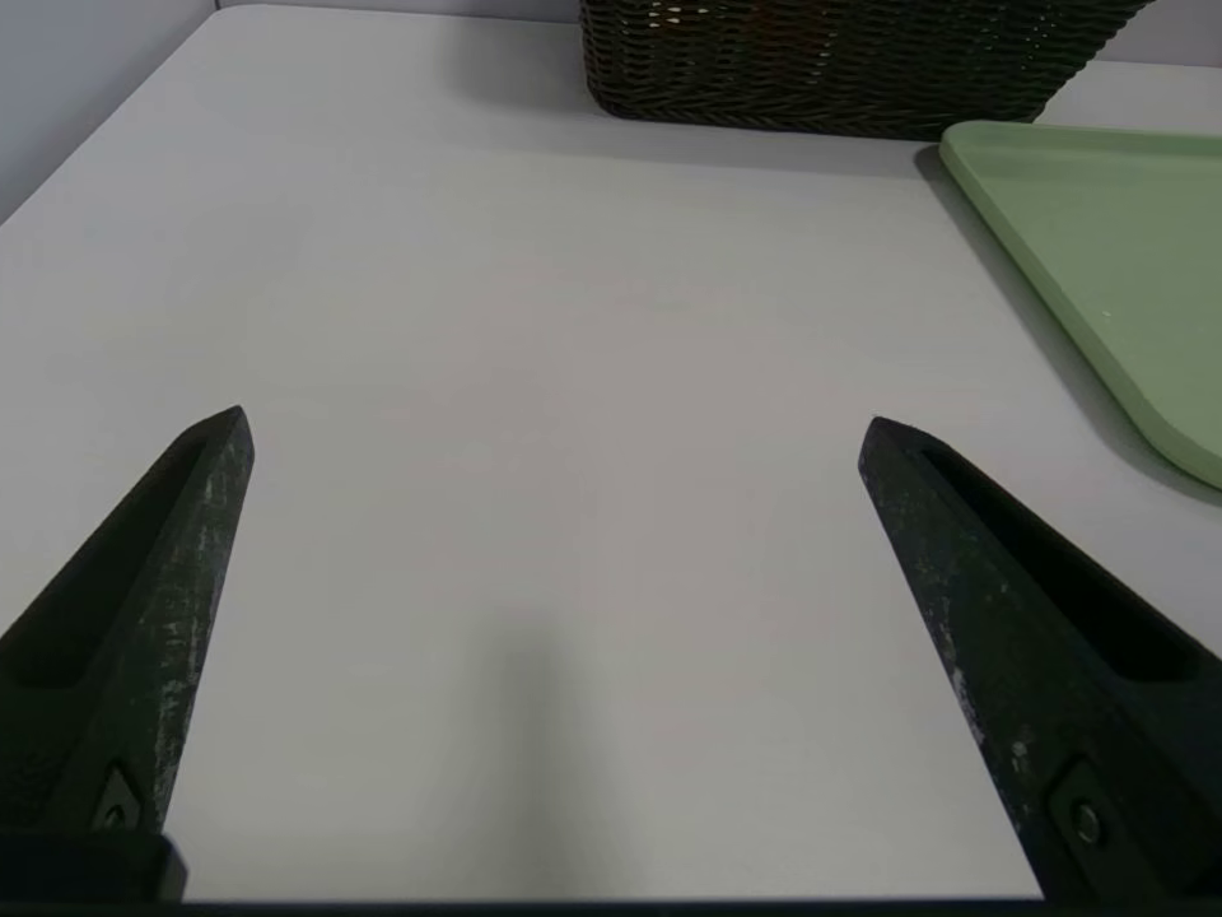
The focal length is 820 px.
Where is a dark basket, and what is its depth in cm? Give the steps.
Location: (873, 68)
Edge pixels: (587, 70), (1078, 70)
Apparent size = 1078 - 587 = 491 px
Physical size ≈ 23.9 cm
Distance = focal length × physical size / apparent size = 820 × 23.9 / 491 = 39.9 cm
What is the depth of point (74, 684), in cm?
7.1
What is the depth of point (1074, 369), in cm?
29.5
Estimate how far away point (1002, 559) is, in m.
0.089
